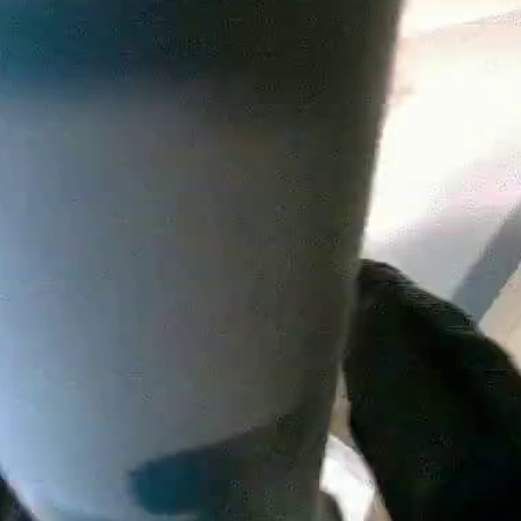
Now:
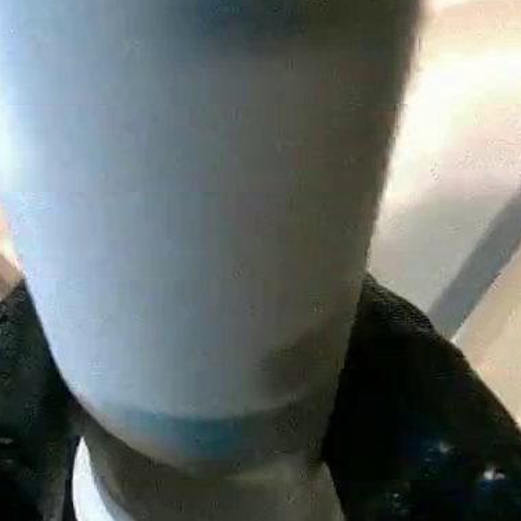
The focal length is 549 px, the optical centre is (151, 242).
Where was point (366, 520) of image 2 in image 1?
on the gripper
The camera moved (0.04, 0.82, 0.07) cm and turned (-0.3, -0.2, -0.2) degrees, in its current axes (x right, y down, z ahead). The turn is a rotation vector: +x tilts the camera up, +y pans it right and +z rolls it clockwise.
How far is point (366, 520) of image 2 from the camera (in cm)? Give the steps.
In image 1: it moves with the camera, so can't triangulate
Estimated depth: about 6.9 cm
